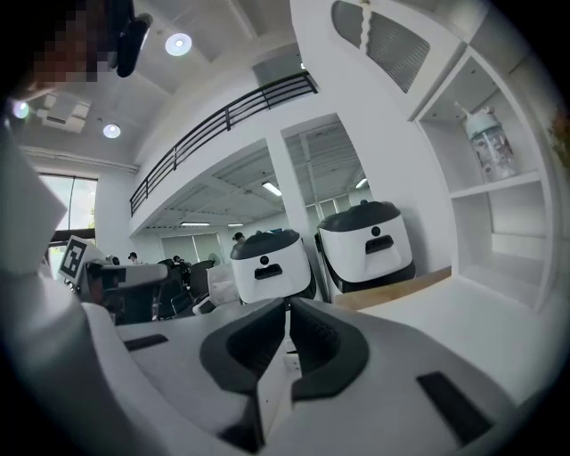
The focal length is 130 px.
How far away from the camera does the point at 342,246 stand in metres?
0.701

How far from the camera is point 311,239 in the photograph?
1473 millimetres

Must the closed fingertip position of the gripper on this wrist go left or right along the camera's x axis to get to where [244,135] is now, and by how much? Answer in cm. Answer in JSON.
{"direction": "left", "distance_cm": 60.6}

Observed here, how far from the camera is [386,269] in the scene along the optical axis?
0.614 metres

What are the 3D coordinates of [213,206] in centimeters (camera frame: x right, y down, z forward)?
(-227.4, -75.4, 381.2)

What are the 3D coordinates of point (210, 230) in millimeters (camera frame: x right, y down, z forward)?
(-3772, -18, 6121)

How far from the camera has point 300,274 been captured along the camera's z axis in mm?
798

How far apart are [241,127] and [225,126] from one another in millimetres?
599

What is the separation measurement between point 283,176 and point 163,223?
4.903 m

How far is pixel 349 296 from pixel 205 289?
1.615 meters

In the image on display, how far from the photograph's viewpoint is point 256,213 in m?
5.891

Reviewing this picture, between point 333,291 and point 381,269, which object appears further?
point 333,291

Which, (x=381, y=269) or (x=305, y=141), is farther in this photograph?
(x=305, y=141)

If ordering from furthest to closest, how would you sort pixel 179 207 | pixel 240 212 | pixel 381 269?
pixel 240 212 > pixel 179 207 > pixel 381 269

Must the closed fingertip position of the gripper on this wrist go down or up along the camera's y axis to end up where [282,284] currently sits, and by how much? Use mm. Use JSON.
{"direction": "down", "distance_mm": 273}

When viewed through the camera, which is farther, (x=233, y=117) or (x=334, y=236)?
(x=233, y=117)

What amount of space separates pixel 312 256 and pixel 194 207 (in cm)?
379.9

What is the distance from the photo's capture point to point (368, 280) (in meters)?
0.632

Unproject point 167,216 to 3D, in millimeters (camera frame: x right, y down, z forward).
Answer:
(-3715, -429, 3378)

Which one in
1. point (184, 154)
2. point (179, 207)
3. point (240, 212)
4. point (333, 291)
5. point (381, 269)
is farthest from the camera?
point (240, 212)

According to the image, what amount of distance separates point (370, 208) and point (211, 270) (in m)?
1.648

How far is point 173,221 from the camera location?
384.2 centimetres

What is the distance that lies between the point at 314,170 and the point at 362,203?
3.214 metres

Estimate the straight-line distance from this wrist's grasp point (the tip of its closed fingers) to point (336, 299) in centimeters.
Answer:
55.3

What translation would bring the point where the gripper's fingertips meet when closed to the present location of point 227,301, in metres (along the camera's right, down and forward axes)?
(-0.672, 0.757, 1.254)

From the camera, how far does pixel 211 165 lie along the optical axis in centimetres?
181.5

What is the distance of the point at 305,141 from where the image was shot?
6.425 ft
